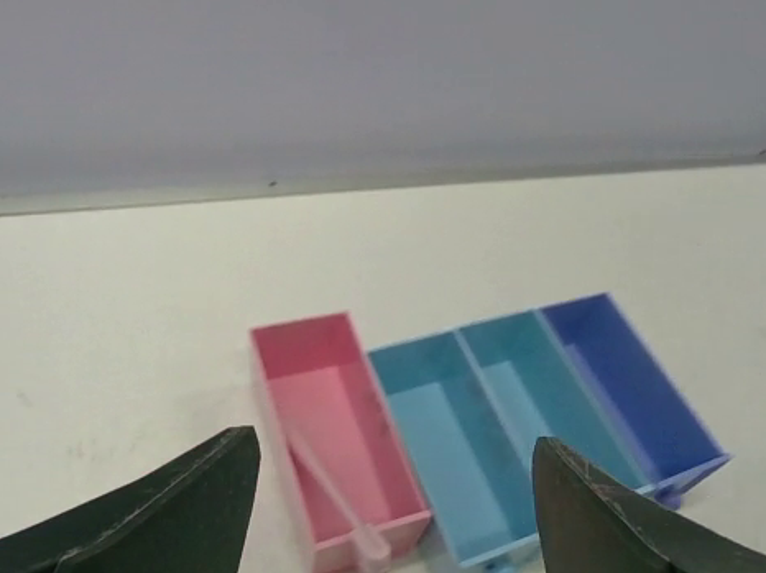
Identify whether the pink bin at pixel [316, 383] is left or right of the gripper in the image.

Left.

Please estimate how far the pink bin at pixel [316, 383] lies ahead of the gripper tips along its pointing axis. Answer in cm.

23.6 centimetres.

